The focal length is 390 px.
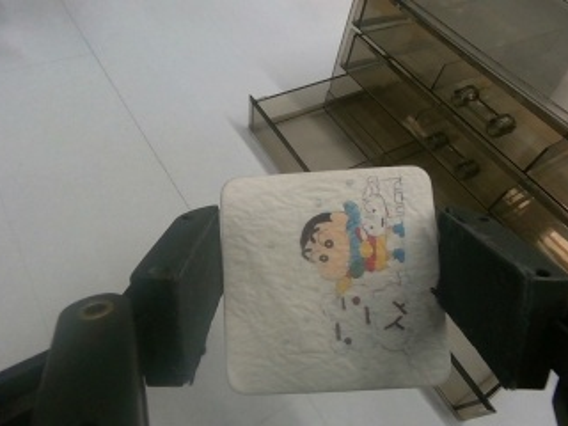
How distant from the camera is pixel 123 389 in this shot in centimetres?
4.9

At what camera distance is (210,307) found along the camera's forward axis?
3.26 inches

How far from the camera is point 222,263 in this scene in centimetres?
9.1

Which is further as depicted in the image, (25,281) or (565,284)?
(25,281)

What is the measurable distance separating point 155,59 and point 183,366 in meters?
0.31

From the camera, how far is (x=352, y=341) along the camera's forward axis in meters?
0.08

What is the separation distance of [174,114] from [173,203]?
8.1 centimetres

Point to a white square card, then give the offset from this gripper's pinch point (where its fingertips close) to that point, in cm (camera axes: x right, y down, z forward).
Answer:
(332, 281), offset (-0.1, 0.9, -2.7)

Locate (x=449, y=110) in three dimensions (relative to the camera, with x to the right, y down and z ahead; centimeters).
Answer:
(9.5, -5.9, 21.8)

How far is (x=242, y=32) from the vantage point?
36.1 centimetres

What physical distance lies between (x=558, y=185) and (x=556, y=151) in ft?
0.06

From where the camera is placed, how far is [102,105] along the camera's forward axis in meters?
0.28

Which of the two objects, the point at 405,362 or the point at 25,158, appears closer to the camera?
the point at 405,362

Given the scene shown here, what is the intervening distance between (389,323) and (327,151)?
210 mm

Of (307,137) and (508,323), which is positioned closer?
(508,323)

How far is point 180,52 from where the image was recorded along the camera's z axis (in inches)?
13.06

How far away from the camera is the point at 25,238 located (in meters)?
0.22

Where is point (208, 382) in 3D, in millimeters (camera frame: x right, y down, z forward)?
(-36, 81, 185)
